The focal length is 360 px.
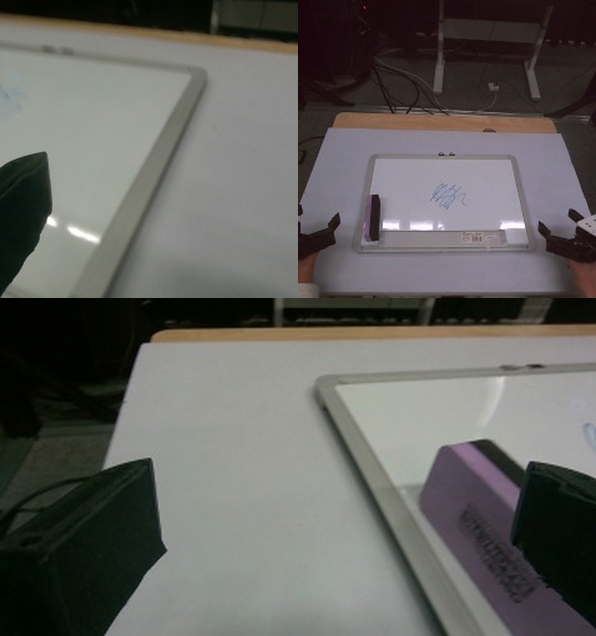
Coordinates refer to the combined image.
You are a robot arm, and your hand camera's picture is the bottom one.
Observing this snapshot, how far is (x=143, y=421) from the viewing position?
0.288 m

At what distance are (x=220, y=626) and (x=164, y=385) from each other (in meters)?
0.239

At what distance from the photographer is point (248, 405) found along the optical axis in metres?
0.311

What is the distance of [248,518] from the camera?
216 millimetres

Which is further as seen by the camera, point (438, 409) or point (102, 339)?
point (102, 339)

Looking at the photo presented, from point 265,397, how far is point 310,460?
9.4 cm

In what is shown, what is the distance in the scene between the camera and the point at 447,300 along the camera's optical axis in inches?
88.15

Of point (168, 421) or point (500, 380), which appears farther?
point (500, 380)

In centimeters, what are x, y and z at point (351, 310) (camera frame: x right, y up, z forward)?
(26.7, 77.1, 175.9)

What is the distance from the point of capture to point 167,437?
0.274 meters

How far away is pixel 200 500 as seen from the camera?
226mm

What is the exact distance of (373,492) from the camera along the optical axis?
22.5 cm

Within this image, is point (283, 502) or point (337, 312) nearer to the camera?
point (283, 502)

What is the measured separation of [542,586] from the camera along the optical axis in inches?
5.72

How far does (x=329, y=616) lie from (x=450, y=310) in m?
2.568

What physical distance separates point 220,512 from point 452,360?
32.8 centimetres

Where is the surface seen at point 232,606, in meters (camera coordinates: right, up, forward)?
(-0.031, -0.067, 0.175)
